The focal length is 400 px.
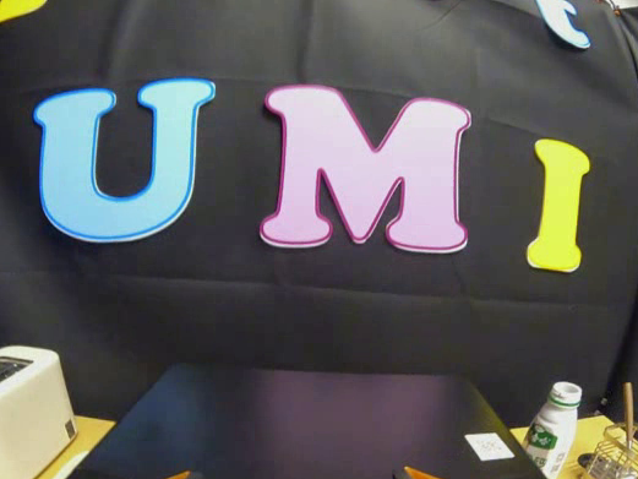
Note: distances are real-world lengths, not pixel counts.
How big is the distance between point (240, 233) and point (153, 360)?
0.965 feet

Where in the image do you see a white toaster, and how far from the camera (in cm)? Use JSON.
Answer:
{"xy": [0, 415], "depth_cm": 30.1}

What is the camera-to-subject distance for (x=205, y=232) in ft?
2.091

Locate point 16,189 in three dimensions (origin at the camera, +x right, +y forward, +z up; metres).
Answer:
(-0.540, 0.576, 0.136)

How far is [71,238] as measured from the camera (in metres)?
0.599

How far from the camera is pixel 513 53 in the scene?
0.734 m

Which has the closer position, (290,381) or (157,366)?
(290,381)

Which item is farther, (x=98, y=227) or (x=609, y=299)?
(x=609, y=299)

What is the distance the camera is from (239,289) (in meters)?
0.646

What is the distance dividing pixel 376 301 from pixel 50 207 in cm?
60.7

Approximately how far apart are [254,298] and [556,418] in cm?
49.4

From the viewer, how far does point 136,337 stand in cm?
61.7

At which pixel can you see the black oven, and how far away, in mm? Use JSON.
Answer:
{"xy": [305, 441], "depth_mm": 252}

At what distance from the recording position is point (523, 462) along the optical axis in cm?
21.6

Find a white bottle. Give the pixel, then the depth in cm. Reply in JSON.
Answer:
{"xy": [555, 430], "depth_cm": 34.2}

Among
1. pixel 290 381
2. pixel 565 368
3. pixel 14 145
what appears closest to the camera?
pixel 290 381

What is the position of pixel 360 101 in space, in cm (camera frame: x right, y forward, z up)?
(7.4, 67.8, 28.6)

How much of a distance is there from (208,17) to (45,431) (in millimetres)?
827

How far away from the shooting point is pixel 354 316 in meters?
0.676

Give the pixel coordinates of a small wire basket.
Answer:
(622, 463)

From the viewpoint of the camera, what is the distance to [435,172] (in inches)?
27.45
